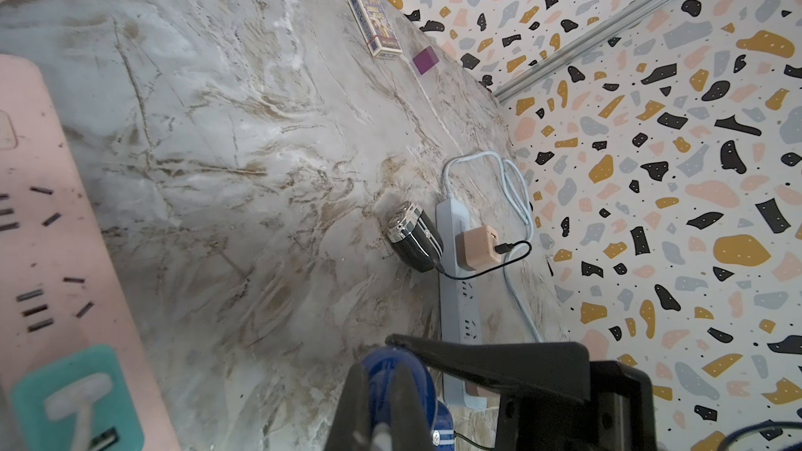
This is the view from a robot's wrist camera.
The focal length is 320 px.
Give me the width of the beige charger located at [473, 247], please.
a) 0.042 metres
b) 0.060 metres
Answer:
a
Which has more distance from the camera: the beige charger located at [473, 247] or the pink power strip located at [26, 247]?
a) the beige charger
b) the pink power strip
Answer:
a
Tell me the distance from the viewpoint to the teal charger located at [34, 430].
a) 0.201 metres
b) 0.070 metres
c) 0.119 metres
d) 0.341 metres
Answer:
c
